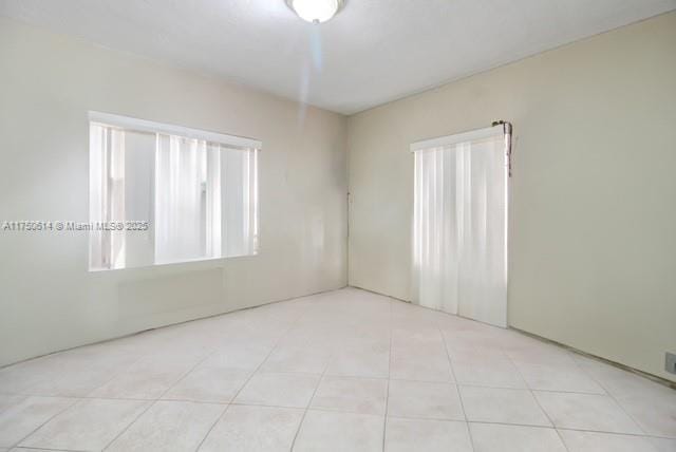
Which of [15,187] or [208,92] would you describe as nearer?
[15,187]

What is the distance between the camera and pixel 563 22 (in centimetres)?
226

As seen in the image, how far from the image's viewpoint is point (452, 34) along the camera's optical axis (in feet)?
7.91

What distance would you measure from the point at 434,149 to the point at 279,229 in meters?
2.09

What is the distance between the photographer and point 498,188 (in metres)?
3.02

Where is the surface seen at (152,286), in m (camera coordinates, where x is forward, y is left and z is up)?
(2.95, 1.77, -0.58)

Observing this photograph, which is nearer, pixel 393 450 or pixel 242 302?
pixel 393 450

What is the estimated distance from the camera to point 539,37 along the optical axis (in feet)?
8.07

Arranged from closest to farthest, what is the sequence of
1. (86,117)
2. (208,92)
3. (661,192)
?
(661,192) → (86,117) → (208,92)

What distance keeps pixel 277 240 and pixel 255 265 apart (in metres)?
0.41

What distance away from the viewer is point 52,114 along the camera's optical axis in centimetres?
242

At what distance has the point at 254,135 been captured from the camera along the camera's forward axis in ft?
11.8

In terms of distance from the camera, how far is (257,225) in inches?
145

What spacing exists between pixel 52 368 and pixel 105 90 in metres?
2.22

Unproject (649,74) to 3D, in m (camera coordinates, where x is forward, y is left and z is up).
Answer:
(2.16, -2.17, 1.06)

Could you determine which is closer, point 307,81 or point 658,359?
point 658,359

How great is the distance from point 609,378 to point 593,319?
46 centimetres

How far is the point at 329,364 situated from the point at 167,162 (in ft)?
7.89

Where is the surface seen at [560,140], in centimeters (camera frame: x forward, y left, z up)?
(260, -187, 71)

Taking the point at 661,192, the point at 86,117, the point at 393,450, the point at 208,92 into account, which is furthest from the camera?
the point at 208,92

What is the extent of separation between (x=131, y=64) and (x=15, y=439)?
2800 mm

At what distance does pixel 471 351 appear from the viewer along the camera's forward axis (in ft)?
8.32

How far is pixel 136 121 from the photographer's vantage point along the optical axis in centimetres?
279
